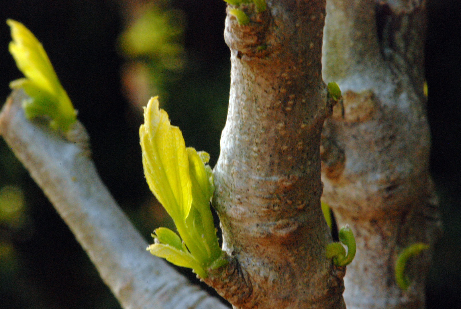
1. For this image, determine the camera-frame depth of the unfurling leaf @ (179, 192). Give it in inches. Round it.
Close to 7 inches.
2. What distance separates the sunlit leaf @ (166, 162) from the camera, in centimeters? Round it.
It's roughly 17 centimeters from the lens.
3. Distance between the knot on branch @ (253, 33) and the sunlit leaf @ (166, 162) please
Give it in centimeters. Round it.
It's about 4 centimeters.
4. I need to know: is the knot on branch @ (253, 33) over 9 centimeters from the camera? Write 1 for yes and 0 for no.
1
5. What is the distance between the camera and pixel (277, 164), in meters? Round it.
Close to 0.17 meters.
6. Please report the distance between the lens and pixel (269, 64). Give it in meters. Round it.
It's roughly 0.16 meters from the lens.
